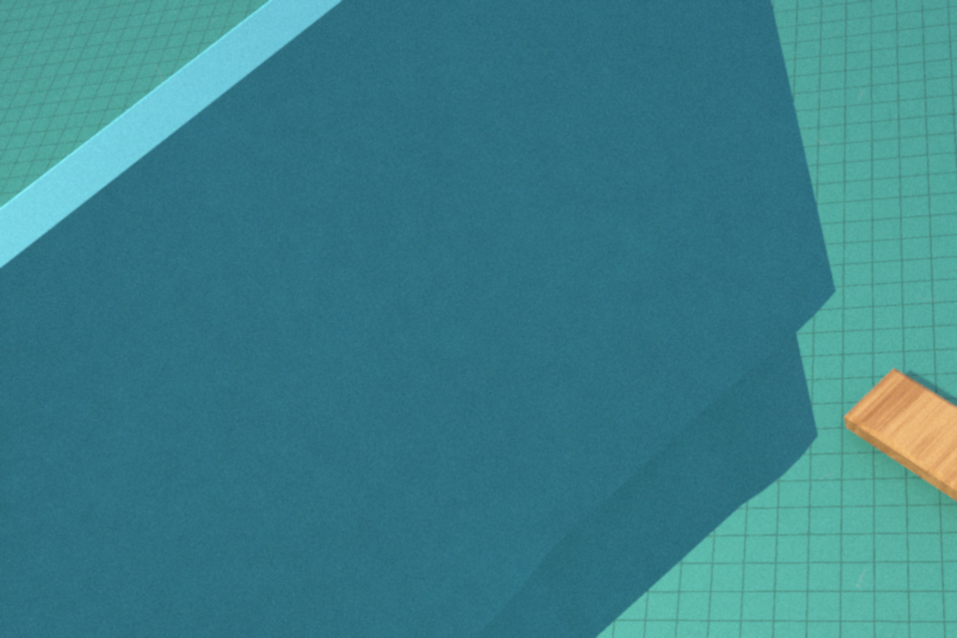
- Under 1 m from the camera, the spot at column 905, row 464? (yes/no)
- yes
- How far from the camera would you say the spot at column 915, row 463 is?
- 0.573 m
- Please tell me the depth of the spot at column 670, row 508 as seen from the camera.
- 0.399 m
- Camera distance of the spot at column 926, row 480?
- 0.576 m
